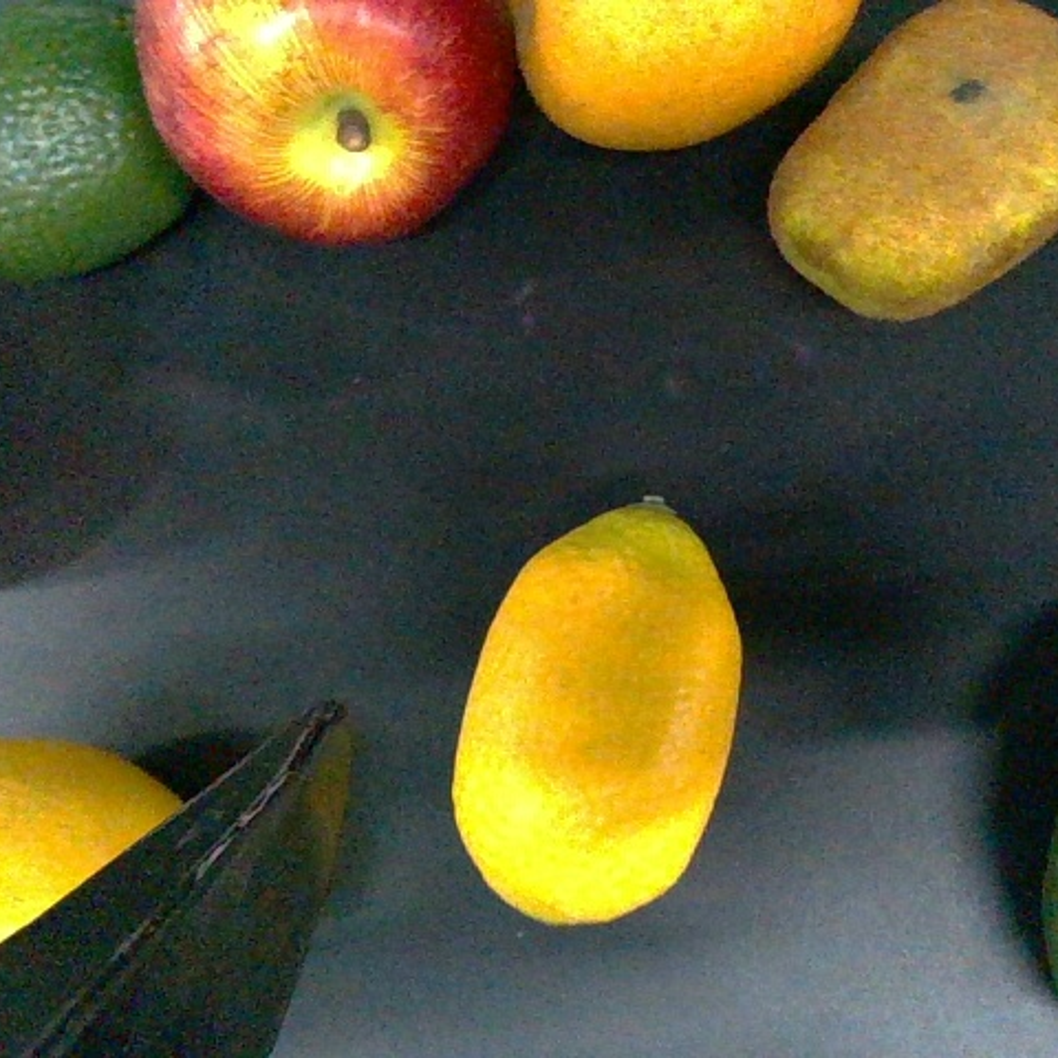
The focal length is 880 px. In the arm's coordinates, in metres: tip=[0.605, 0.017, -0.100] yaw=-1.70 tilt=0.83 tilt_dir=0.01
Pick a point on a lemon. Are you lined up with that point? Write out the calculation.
Lemon: pixel (600, 708)
Spot straight below the gripper: (721, 763)
Offset right in the picture ≈ -0.021 m
Offset up in the picture ≈ 0.008 m
Picture right, in the arm's axes = (cos(yaw), sin(yaw)) = (cos(-1.70), sin(-1.70)) = (-0.129, -0.992)
Picture up, in the arm's axes = (-sin(yaw), cos(yaw)) = (0.992, -0.129)
Move = offset right · picture right + offset up · picture up = -0.021 · (-0.129, -0.992) + 0.008 · (0.992, -0.129) = (0.011, 0.020) m
New position = tip + move = (0.605, 0.017) + (0.011, 0.020) = (0.616, 0.037) m
Distance to move = √(0.011² + 0.020²) = 0.023 m
Lined up (within 0.02 m)? 0.023 ≥ 0.02, so no
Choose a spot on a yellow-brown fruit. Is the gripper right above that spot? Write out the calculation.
Yellow-brown fruit: pixel (937, 153)
Spot straight below the gripper: (721, 763)
Offset right in the picture ≈ 0.044 m
Offset up in the picture ≈ 0.118 m
Picture right, in the arm's axes = (cos(yaw), sin(yaw)) = (cos(-1.70), sin(-1.70)) = (-0.129, -0.992)
Picture up, in the arm's axes = (-sin(yaw), cos(yaw)) = (0.992, -0.129)
Move = offset right · picture right + offset up · picture up = 0.044 · (-0.129, -0.992) + 0.118 · (0.992, -0.129) = (0.111, -0.059) m
New position = tip + move = (0.605, 0.017) + (0.111, -0.059) = (0.716, -0.042) m
Distance to move = √(0.111² + (-0.059)²) = 0.126 m
Lined up (within 0.02 m)? 0.126 ≥ 0.02, so no
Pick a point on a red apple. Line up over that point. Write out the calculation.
Red apple: pixel (327, 111)
Spot straight below the gripper: (721, 763)
Offset right in the picture ≈ -0.078 m
Offset up in the picture ≈ 0.126 m
Picture right, in the arm's axes = (cos(yaw), sin(yaw)) = (cos(-1.70), sin(-1.70)) = (-0.129, -0.992)
Picture up, in the arm's axes = (-sin(yaw), cos(yaw)) = (0.992, -0.129)
Move = offset right · picture right + offset up · picture up = -0.078 · (-0.129, -0.992) + 0.126 · (0.992, -0.129) = (0.135, 0.061) m
New position = tip + move = (0.605, 0.017) + (0.135, 0.061) = (0.740, 0.078) m
Distance to move = √(0.135² + 0.061²) = 0.148 m
Lined up before moving (within 0.02 m)? 0.148 ≥ 0.02, so no
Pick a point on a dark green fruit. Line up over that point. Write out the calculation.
Dark green fruit: pixel (49, 133)
Spot straight below the gripper: (721, 763)
Offset right in the picture ≈ -0.151 m
Offset up in the picture ≈ 0.137 m
Picture right, in the arm's axes = (cos(yaw), sin(yaw)) = (cos(-1.70), sin(-1.70)) = (-0.129, -0.992)
Picture up, in the arm's axes = (-sin(yaw), cos(yaw)) = (0.992, -0.129)
Move = offset right · picture right + offset up · picture up = -0.151 · (-0.129, -0.992) + 0.137 · (0.992, -0.129) = (0.155, 0.132) m
New position = tip + move = (0.605, 0.017) + (0.155, 0.132) = (0.760, 0.149) m
Distance to move = √(0.155² + 0.132²) = 0.204 m
Lined up before moving (within 0.02 m)? 0.204 ≥ 0.02, so no
